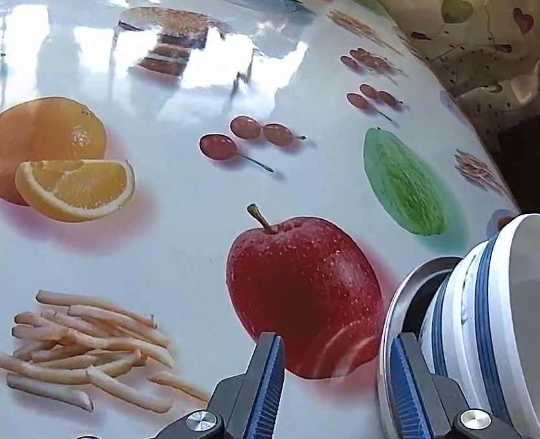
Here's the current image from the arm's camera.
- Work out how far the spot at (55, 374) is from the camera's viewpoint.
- Estimated at 0.118 m.
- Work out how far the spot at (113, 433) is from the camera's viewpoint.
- Estimated at 0.115 m.
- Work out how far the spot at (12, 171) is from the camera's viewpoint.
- Estimated at 0.148 m.
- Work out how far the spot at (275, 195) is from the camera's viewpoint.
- Estimated at 0.206 m.
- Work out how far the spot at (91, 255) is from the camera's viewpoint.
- Estimated at 0.147 m.
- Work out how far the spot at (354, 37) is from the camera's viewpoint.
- Estimated at 0.369 m.
